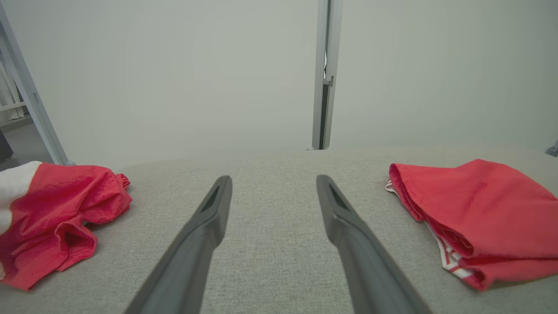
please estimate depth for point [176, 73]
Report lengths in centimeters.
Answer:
69.0 cm
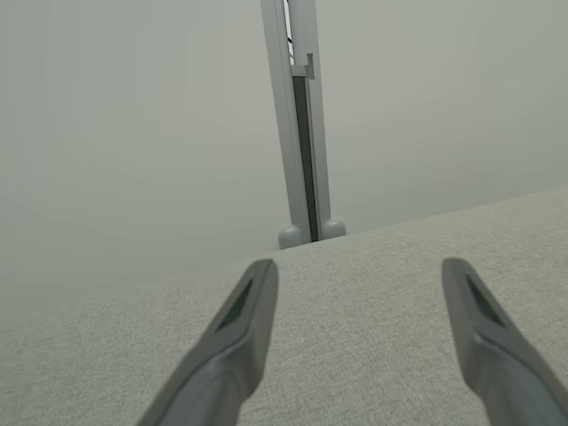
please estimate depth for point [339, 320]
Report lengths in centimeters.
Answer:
25.0 cm
